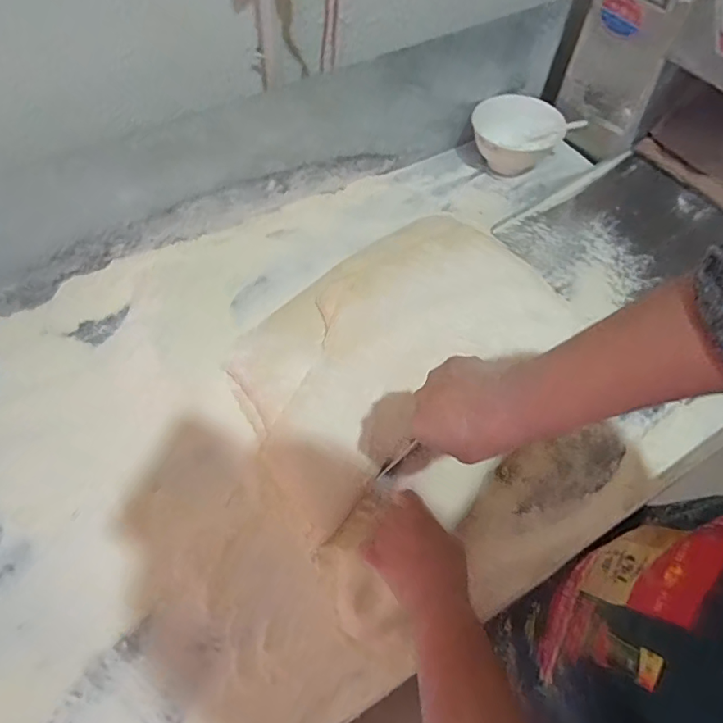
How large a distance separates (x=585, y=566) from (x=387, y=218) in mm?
560

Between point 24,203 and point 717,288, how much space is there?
2.212 feet

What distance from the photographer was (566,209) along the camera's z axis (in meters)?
0.784

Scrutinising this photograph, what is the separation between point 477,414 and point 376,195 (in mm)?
555

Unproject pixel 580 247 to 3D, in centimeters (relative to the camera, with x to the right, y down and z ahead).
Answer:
(33.5, -17.4, 74.6)

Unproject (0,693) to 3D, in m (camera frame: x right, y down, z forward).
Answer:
(-0.338, 0.310, 0.456)

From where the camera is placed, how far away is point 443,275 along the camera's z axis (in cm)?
62.5

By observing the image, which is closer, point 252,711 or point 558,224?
point 252,711

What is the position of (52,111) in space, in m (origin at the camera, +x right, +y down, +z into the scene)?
(-0.333, -0.268, 0.524)

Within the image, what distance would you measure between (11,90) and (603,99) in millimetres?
820

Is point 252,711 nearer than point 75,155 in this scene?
Yes

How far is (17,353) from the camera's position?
25.09 inches

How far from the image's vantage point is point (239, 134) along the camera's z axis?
62.3cm

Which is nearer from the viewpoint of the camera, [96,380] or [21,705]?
[21,705]

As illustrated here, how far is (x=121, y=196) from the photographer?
0.611m

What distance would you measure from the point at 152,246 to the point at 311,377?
313mm

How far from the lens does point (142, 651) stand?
0.475 meters

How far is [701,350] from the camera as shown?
256 millimetres

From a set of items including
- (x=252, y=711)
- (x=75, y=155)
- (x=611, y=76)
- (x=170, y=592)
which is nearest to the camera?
(x=252, y=711)

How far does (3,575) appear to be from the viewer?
0.504 metres

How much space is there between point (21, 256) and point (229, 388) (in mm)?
307

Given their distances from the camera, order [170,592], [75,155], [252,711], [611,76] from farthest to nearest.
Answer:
1. [611,76]
2. [75,155]
3. [170,592]
4. [252,711]

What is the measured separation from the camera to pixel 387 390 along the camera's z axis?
542mm
